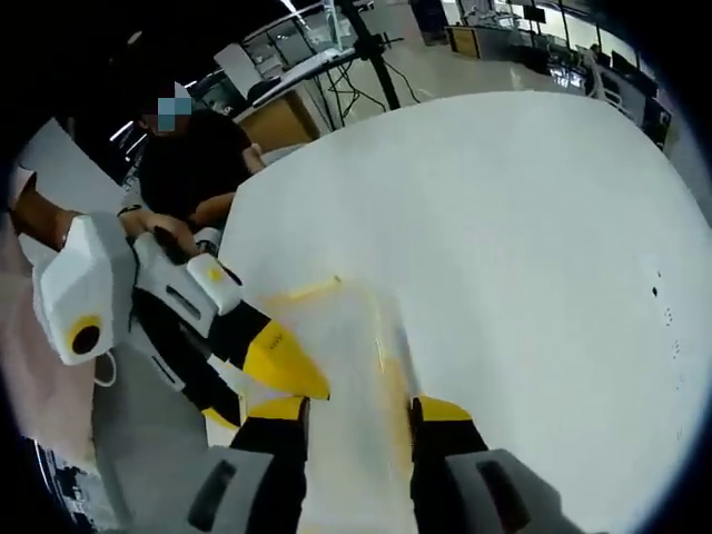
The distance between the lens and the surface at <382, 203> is 27.0 centimetres.
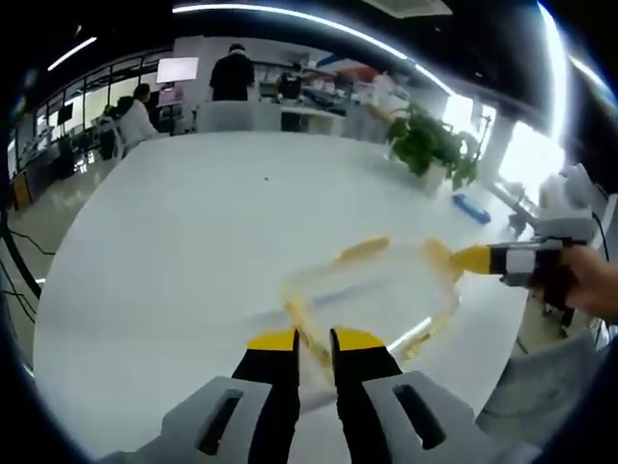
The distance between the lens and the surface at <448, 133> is 52.6 centimetres.
